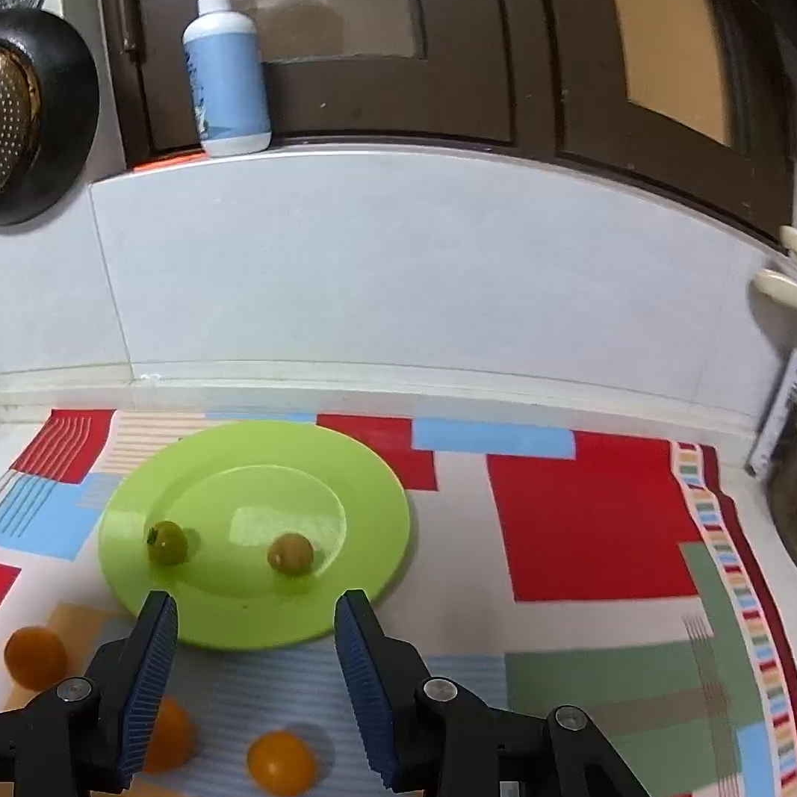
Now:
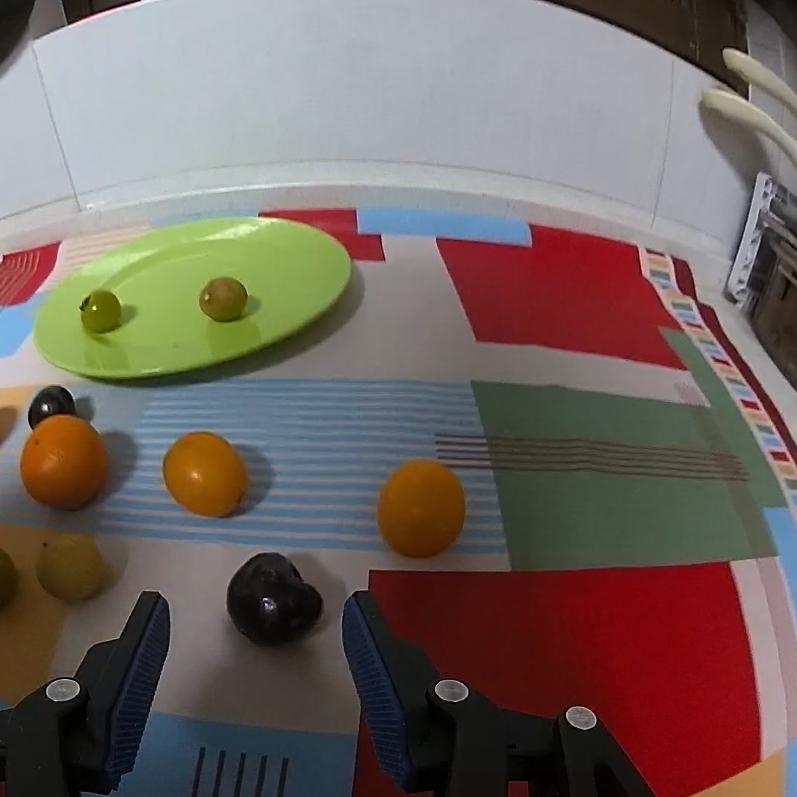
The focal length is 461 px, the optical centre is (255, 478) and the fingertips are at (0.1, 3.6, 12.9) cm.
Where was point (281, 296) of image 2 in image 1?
[342, 542]
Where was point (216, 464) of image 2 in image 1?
[287, 758]
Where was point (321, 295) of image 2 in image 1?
[383, 555]
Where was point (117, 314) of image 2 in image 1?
[184, 551]
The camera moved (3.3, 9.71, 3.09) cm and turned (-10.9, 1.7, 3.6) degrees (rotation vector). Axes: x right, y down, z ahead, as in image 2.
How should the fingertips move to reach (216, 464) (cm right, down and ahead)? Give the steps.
Match in image 1: (287, 758)
Lens distortion: too large to triangulate
Depth by eye ≈ 16.6 cm
Right of the camera = (x − centre x) × depth / focal length = (216 − 255) × 16.6 / 461 = -1.4 cm
Down from the camera = (y − centre y) × depth / focal length = (464 − 478) × 16.6 / 461 = -0.5 cm
From the fingertips = (right, down, depth) − fingertips = (-1.4, -0.5, 16.6) − (0.1, 3.6, 12.9) = (-1.5, -4.1, 3.7) cm
Would closing now pinch that exact spot? no
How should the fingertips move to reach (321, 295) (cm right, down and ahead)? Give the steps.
Match in image 1: (383, 555)
Lens distortion: too large to triangulate
Depth by eye ≈ 24.7 cm
Right of the camera ≈ 3.8 cm
Down from the camera ≈ -10.5 cm
From the fingertips = (right, down, depth) − fingertips = (3.8, -10.5, 24.7) − (0.1, 3.6, 12.9) = (3.7, -14.1, 11.8) cm
Would closing now pinch that exact spot? no
